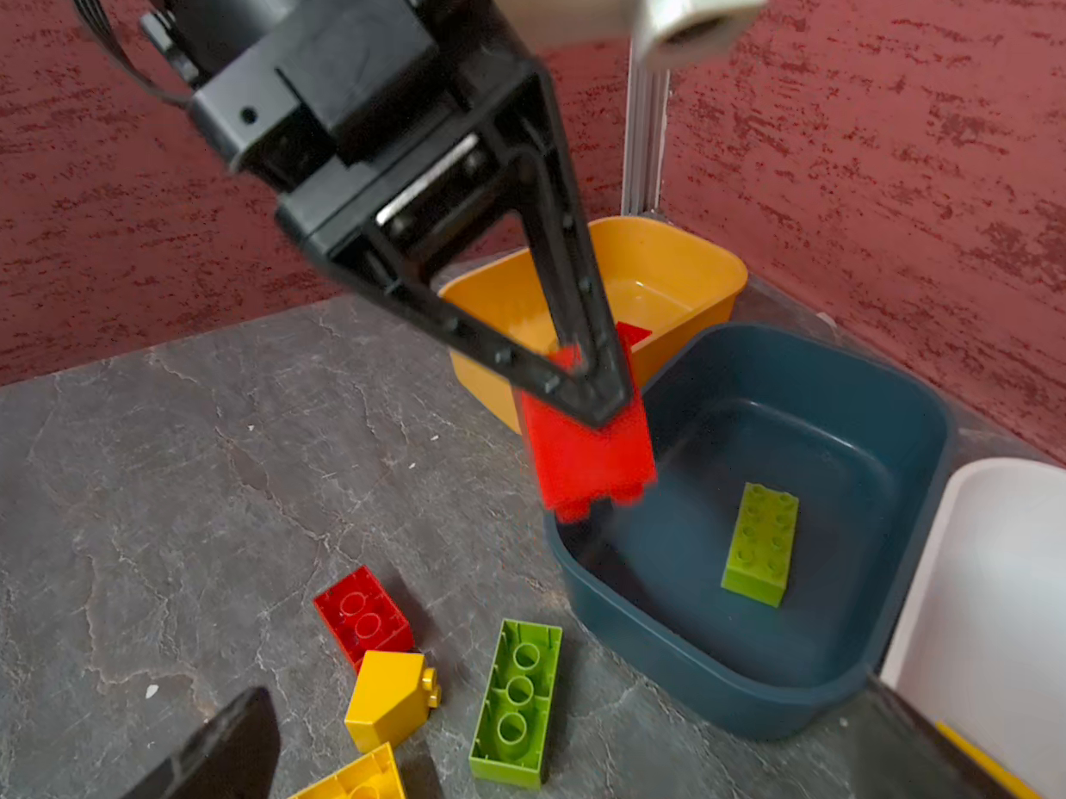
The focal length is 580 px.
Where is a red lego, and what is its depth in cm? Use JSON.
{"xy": [365, 619], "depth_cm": 30.3}
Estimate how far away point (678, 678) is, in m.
0.26
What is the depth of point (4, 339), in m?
0.52
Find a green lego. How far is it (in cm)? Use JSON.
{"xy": [761, 548], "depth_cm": 32.8}
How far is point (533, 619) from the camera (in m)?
0.32
